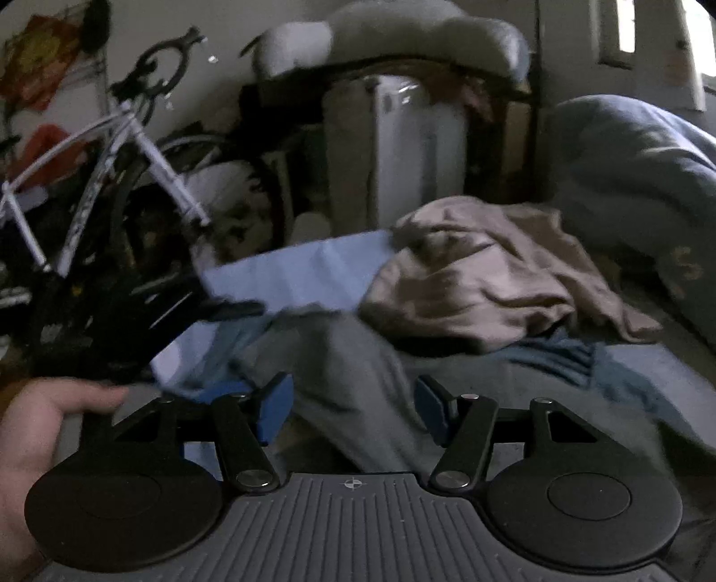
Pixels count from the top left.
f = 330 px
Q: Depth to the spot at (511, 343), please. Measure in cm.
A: 29.2 cm or so.
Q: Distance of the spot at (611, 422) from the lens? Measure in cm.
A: Roughly 20.2 cm.
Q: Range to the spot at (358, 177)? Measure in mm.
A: 884 mm or so.
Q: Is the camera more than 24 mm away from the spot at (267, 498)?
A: Yes.
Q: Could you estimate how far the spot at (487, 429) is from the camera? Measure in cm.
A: I'd estimate 7.1 cm.
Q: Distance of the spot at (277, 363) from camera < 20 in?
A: Yes.
